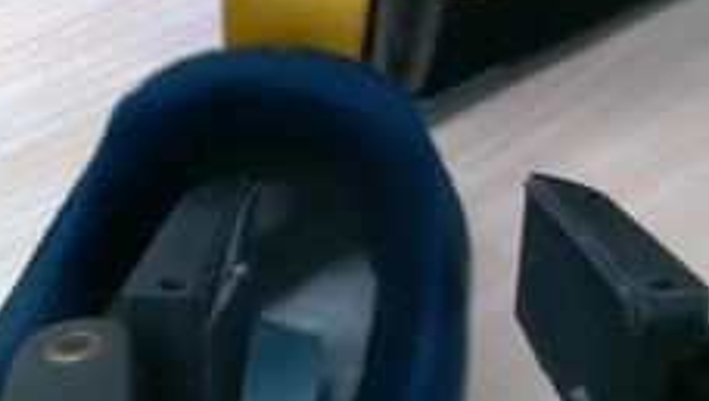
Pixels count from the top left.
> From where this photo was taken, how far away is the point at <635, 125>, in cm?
20.6 cm
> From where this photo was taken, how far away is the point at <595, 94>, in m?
0.210 m
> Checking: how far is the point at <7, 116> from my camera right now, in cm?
19.9 cm
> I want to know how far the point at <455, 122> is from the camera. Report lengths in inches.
8.0 in
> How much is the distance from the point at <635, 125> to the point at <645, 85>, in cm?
1.5 cm
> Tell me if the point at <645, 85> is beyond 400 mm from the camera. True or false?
False
